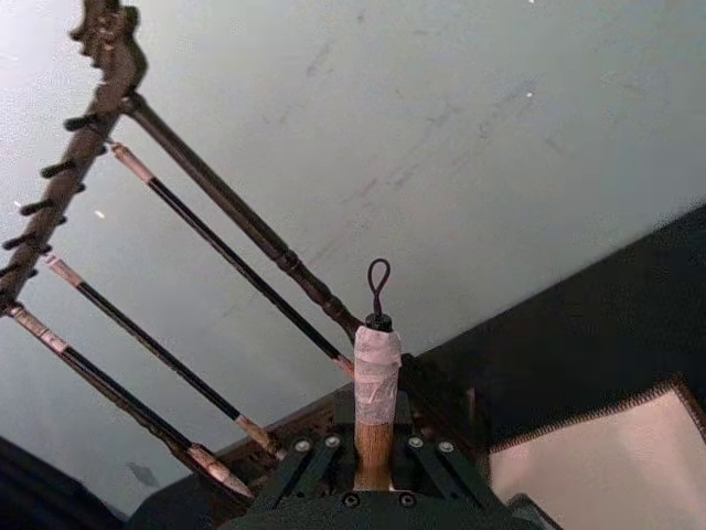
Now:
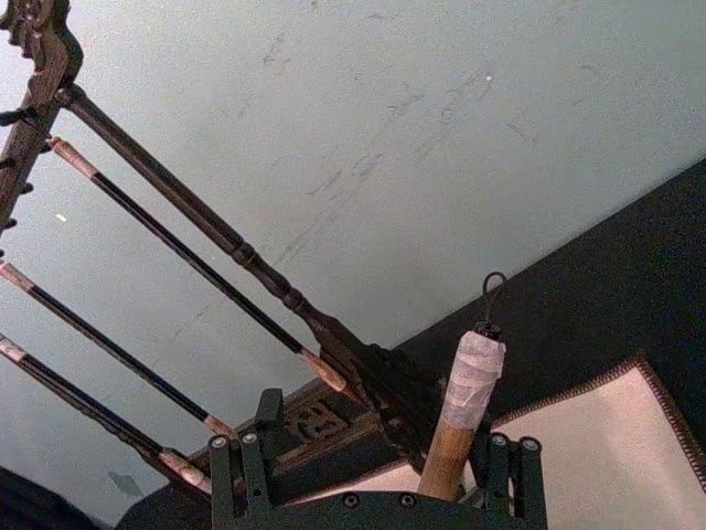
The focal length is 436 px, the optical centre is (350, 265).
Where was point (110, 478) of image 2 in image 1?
[130, 468]
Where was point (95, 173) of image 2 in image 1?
[151, 178]
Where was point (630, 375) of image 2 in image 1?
[666, 398]
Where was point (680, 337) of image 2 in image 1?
out of view
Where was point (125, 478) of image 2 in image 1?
[143, 469]
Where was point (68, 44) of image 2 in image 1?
[136, 57]
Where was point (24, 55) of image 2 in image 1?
[94, 65]
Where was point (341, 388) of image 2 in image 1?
hidden
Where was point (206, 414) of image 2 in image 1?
[238, 413]
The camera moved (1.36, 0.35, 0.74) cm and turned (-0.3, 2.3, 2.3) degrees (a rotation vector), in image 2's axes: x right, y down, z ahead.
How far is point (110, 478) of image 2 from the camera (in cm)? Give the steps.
Match in image 1: (130, 468)
Lens distortion: small
Corrected for the turn = (130, 468) rotated by (0.3, -2.3, -2.3) degrees = (117, 479)
Disparity in x = 117 - 110 = 7 px, too small to triangulate
Depth by eye: about 79.4 cm
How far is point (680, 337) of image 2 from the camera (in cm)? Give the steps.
Match in image 1: out of view, so can't triangulate
Depth by eye: about 24.0 cm
